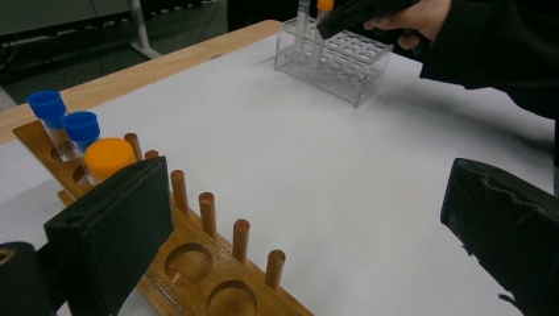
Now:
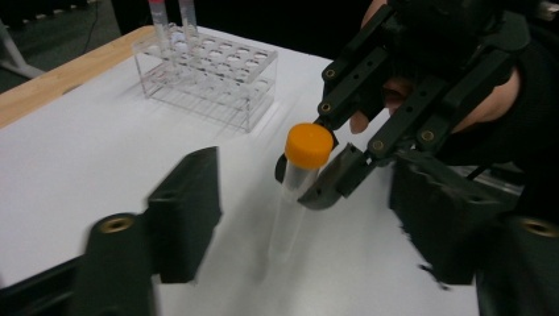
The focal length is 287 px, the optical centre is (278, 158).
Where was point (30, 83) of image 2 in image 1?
[188, 49]
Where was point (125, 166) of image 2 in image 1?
[262, 112]
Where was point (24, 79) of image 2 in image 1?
[145, 58]
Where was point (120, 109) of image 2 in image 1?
[256, 74]
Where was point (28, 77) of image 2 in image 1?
[147, 56]
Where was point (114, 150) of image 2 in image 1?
[253, 100]
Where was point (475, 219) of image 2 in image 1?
on the gripper
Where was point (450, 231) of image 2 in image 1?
on the gripper
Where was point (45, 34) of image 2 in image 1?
[165, 25]
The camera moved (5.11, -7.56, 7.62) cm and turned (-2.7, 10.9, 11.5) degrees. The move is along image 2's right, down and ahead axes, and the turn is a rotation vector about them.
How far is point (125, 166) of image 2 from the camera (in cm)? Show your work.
In image 1: (262, 112)
Lens distortion: small
Without the rotation = (262, 112) rotated by (2.7, -10.9, -11.5) degrees = (195, 106)
Disparity in x = 195 - 125 = 70 px
Pixels from centre = 195 - 278 = -83 px
Depth = (focal length × move right - pixels from centre × move ahead) / disparity = (287 × 5.11 - (-83) × 7.62) / 70 = (1466.57 - (-632.46)) / 70 = 2099.03 / 70 = 30.0 cm
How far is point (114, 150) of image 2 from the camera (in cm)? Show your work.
In image 1: (253, 100)
Lens distortion: small
Without the rotation = (253, 100) rotated by (2.7, -10.9, -11.5) degrees = (183, 95)
Disparity in x = 183 - 114 = 69 px
Pixels from centre = 183 - 278 = -95 px
Depth = (focal length × move right - pixels from centre × move ahead) / disparity = (287 × 5.11 - (-95) × 7.62) / 69 = (1466.57 - (-723.9)) / 69 = 2190.47 / 69 = 31.7 cm
